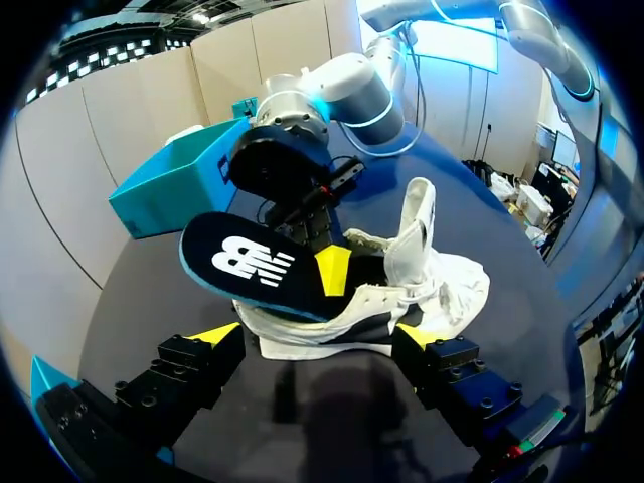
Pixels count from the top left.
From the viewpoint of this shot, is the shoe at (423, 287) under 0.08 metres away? No.
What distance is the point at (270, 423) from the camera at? 0.162 metres.
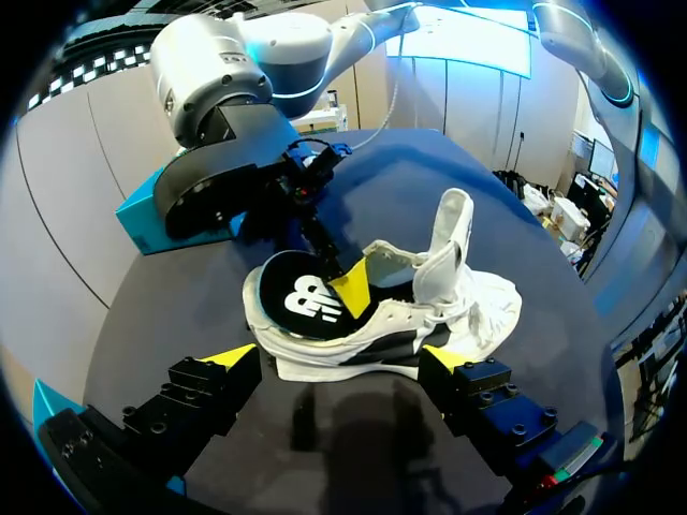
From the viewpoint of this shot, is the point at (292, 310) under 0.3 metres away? Yes.
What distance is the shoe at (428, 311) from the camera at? 0.152 metres.
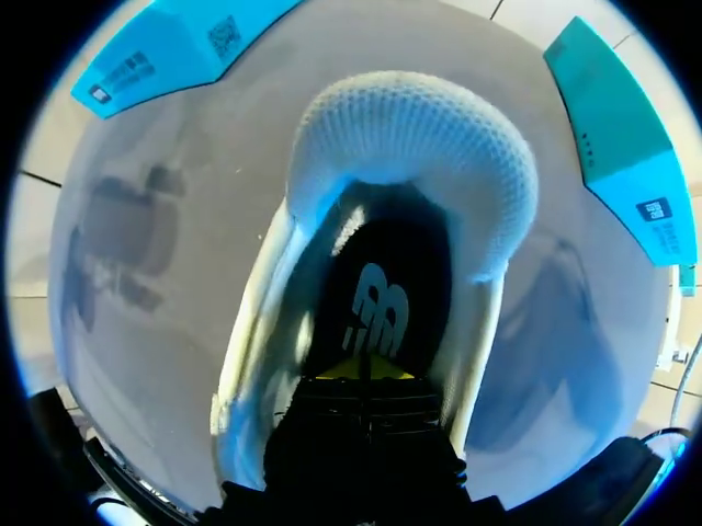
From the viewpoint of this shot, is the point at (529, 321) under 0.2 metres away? Yes.
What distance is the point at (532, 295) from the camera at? 0.148 metres.
